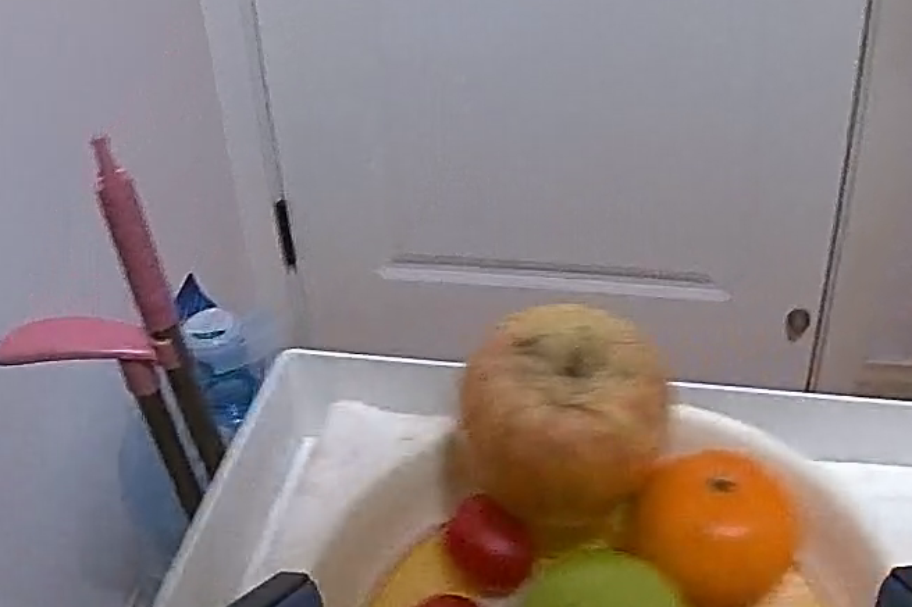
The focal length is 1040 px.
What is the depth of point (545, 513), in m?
0.324
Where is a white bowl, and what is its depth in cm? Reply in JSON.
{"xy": [848, 545], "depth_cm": 34.3}
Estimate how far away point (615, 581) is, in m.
0.291
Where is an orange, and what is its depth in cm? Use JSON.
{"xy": [719, 528], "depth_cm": 32.3}
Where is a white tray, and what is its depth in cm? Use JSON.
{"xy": [337, 391], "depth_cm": 40.2}
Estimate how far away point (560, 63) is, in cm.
122.2
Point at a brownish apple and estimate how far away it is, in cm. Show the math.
Position in the image: (563, 413)
Opposite edges: (512, 517), (610, 315)
Size in the image = sqrt((610 - 512)^2 + (517 - 315)^2) = 225 px
Actual size: about 7.2 cm
Depth = focal length * actual size / size in the image = 1040 * 7.2 / 225 = 33.3 cm
